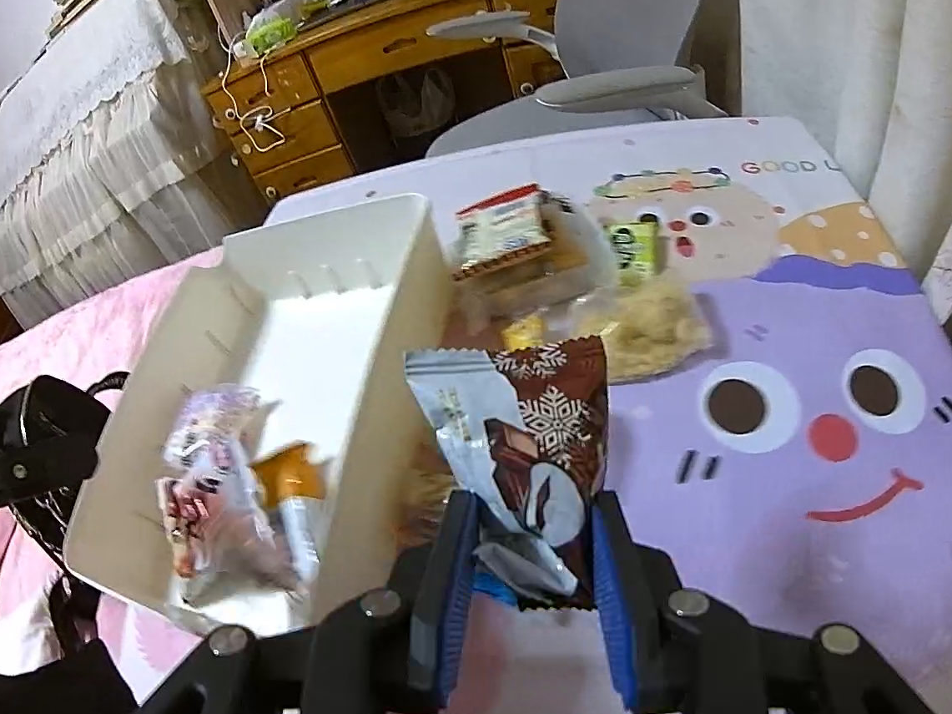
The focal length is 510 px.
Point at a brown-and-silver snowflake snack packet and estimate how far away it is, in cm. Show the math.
Pixel: (518, 422)
Edges: (504, 352), (524, 596)
Span in pixels = √((524 - 504)² + (596 - 352)²) = 245 px
True span ≈ 6.1 cm
Depth = focal length × true span / span in pixels = 510 × 6.1 / 245 = 12.7 cm
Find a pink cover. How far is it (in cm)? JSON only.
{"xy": [101, 335], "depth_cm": 76.2}
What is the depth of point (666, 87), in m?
0.587
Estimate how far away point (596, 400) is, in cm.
12.9
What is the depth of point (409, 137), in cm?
158.1
